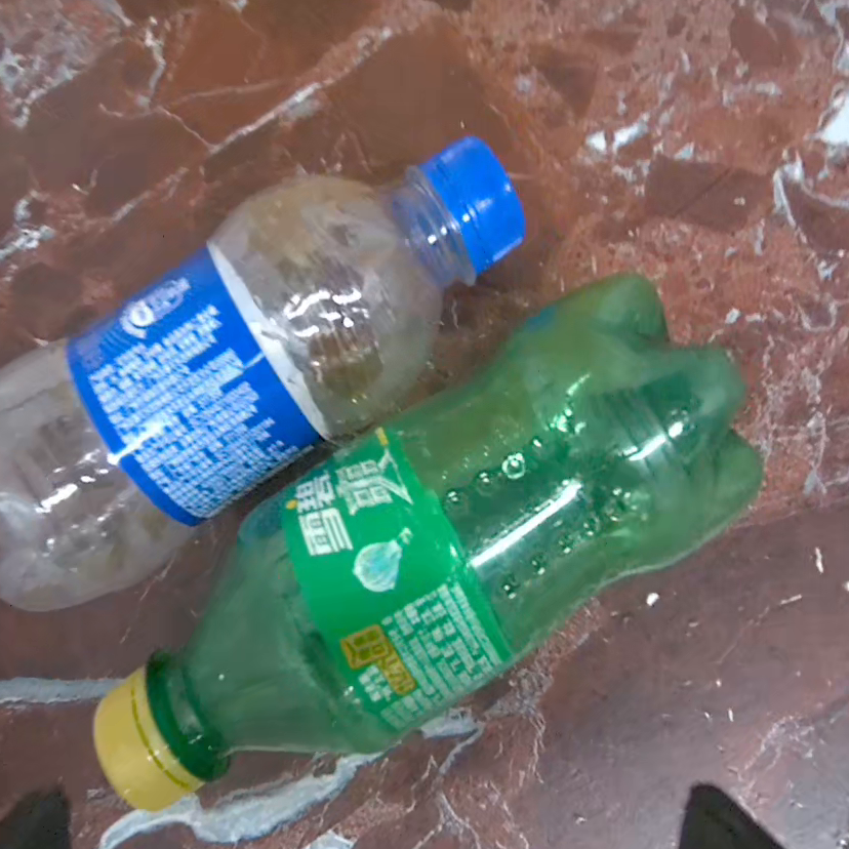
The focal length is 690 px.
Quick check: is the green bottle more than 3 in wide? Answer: no
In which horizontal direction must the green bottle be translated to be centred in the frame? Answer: left
